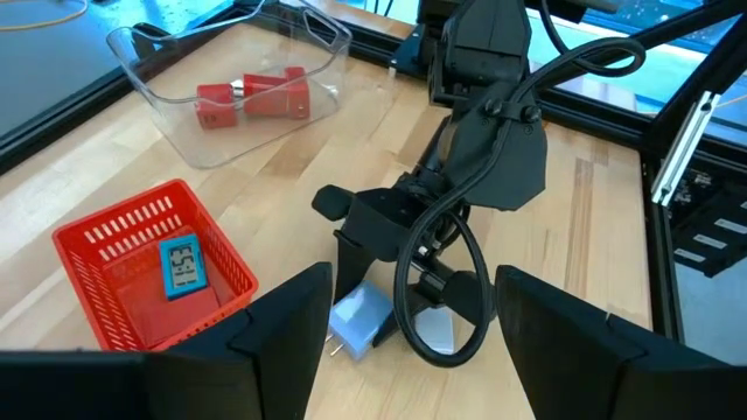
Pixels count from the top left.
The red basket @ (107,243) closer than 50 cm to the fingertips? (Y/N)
Y.
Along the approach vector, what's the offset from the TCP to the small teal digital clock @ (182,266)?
Approximately 22.0 cm.
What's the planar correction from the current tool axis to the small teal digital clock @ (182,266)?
Go 19.5 cm left and 11.3 cm down.
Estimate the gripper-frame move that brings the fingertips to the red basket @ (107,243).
Move 26.3 cm left, 9.0 cm down and 22.3 cm forward.
